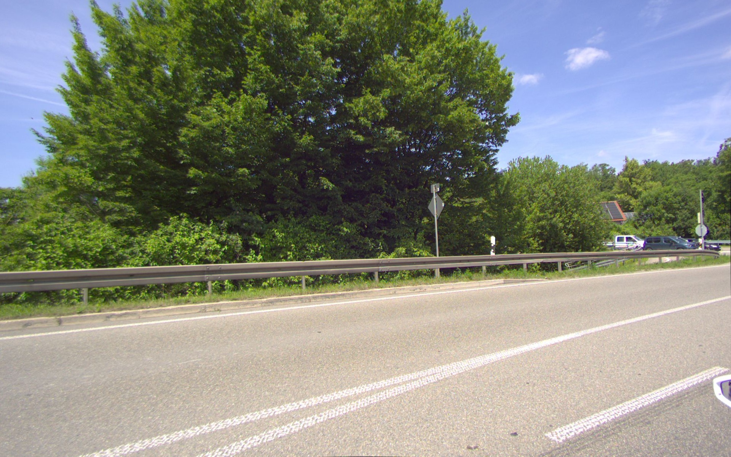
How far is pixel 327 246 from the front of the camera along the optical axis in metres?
11.4

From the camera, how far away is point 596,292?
8.94 m

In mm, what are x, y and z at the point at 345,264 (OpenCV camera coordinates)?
(-548, 750, 8837)

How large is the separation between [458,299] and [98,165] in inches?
363

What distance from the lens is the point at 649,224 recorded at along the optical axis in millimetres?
60375

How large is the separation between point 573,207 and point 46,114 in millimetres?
29553

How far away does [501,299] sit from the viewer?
7.97 meters

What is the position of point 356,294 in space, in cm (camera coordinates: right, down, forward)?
(-25, 134, 822)

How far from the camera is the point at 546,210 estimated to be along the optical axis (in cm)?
2715

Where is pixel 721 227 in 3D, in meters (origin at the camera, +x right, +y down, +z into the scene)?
(47.21, -0.52, 50.06)

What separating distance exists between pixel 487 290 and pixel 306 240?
206 inches

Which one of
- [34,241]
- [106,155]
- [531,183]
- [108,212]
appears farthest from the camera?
[531,183]

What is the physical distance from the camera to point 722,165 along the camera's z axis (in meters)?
50.6

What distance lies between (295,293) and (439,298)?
10.0ft

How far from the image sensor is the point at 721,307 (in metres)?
7.48

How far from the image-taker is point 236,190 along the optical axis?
41.9 ft

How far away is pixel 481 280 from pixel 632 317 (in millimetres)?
4158

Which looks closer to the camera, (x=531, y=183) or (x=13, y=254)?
(x=13, y=254)

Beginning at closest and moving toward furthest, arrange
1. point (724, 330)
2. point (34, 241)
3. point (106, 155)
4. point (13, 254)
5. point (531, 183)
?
point (724, 330)
point (13, 254)
point (34, 241)
point (106, 155)
point (531, 183)

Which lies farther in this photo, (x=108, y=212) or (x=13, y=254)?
(x=108, y=212)

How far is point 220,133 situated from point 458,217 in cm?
922

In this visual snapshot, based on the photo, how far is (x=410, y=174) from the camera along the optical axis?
1356cm

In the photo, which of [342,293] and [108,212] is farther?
[108,212]
